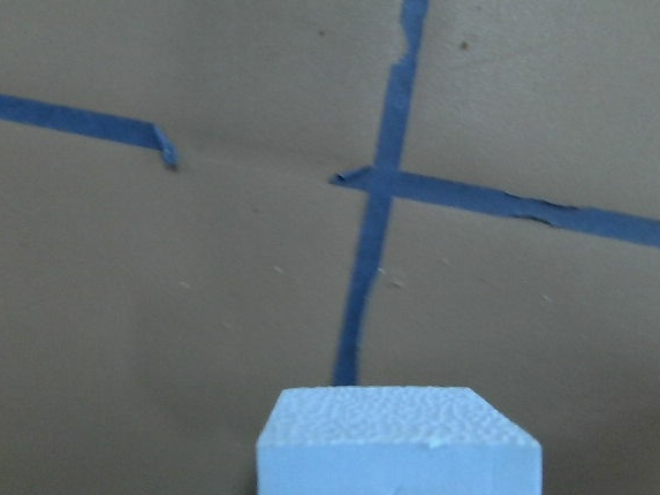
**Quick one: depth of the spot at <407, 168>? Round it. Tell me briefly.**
Approximately 0.20m.

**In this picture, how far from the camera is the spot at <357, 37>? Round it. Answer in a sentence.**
The camera is 0.21m from the spot at <357, 37>.

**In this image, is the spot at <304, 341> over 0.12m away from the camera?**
yes

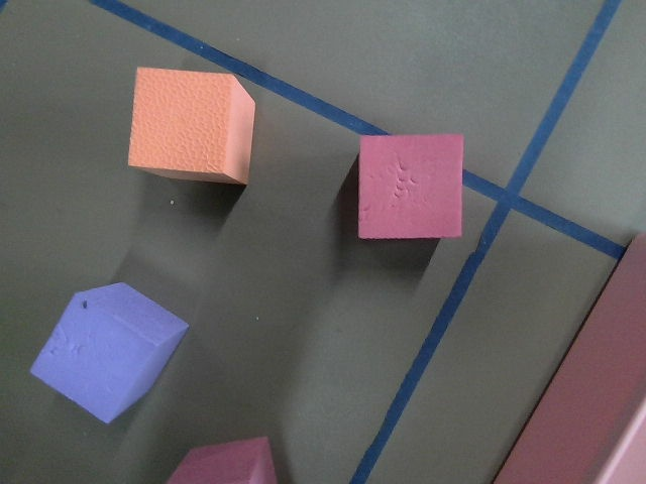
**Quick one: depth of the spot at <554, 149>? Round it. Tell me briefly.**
Approximately 0.32m.

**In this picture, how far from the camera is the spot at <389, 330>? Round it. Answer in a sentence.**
The camera is 0.33m from the spot at <389, 330>.

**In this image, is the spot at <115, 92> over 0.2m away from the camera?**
yes

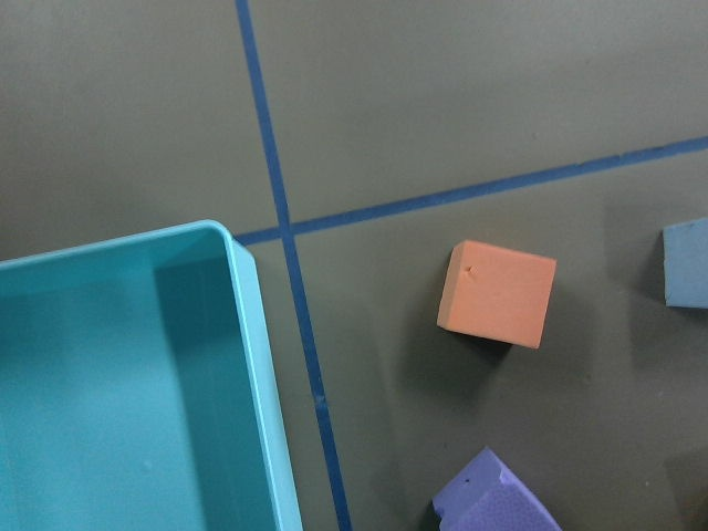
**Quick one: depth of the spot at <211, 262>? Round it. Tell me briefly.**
Approximately 0.41m.

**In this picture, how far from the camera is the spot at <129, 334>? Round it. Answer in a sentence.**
The camera is 0.41m from the spot at <129, 334>.

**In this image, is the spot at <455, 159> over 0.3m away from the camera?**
yes

